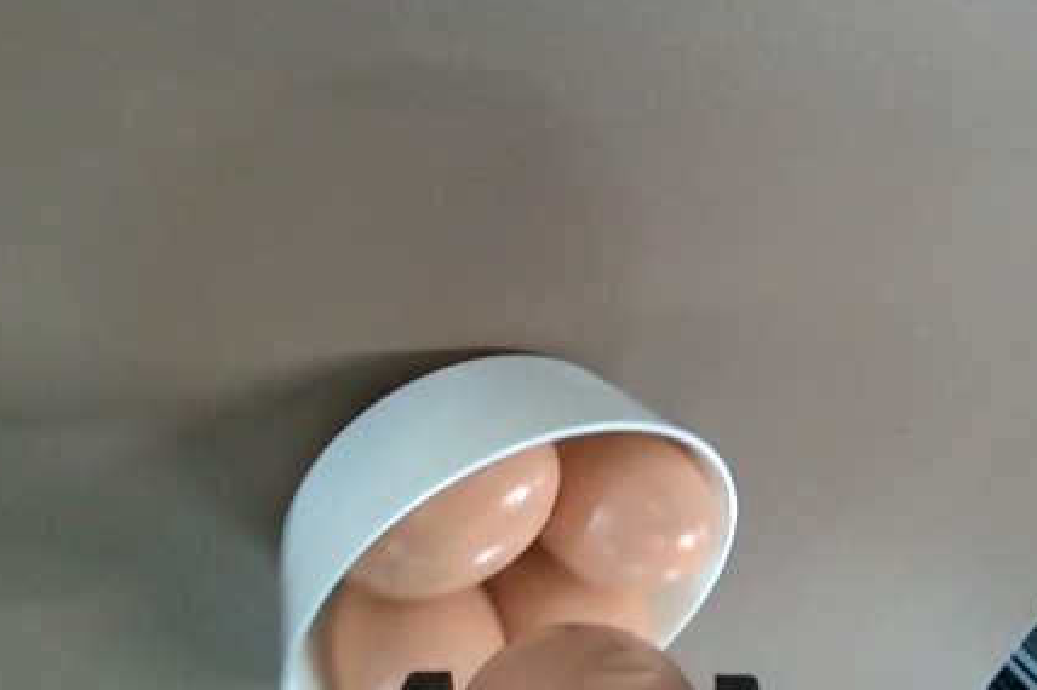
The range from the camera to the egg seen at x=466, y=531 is 20.2 centimeters.
